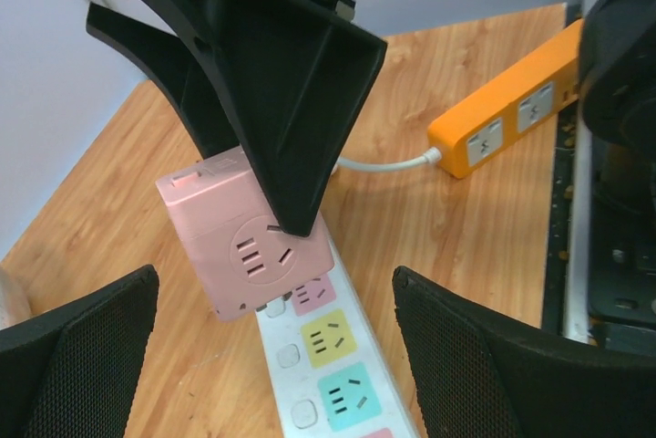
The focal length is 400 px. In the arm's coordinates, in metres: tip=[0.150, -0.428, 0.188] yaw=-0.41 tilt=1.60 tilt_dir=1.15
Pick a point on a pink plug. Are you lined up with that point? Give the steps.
Pink plug: pixel (251, 260)
Going straight down, the gripper lands at: (374, 390)
Gap right in the image ≈ -0.013 m
Gap up in the image ≈ 0.012 m
Image right, in the arm's axes = (cos(yaw), sin(yaw)) = (cos(-0.41), sin(-0.41)) = (0.917, -0.399)
Image up, in the arm's axes = (-sin(yaw), cos(yaw)) = (0.399, 0.917)
Move = gap right × image right + gap up × image up = -0.013 × (0.917, -0.399) + 0.012 × (0.399, 0.917) = (-0.007, 0.016) m
New position = tip + move = (0.150, -0.428) + (-0.007, 0.016) = (0.143, -0.412) m
Length of the move = √((-0.007)² + 0.016²) = 0.017 m
Lined up (within 0.02 m)? 0.017 < 0.02, so yes
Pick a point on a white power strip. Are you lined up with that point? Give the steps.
White power strip: pixel (338, 401)
Going straight down, the gripper lands at: (374, 390)
Gap right in the image ≈ -0.024 m
Gap up in the image ≈ -0.004 m
Image right, in the arm's axes = (cos(yaw), sin(yaw)) = (cos(-0.41), sin(-0.41)) = (0.917, -0.399)
Image up, in the arm's axes = (-sin(yaw), cos(yaw)) = (0.399, 0.917)
Move = gap right × image right + gap up × image up = -0.024 × (0.917, -0.399) + (-0.004) × (0.399, 0.917) = (-0.024, 0.006) m
New position = tip + move = (0.150, -0.428) + (-0.024, 0.006) = (0.126, -0.422) m
Length of the move = √((-0.024)² + 0.006²) = 0.025 m
Lined up (within 0.02 m)? 0.025 ≥ 0.02, so no
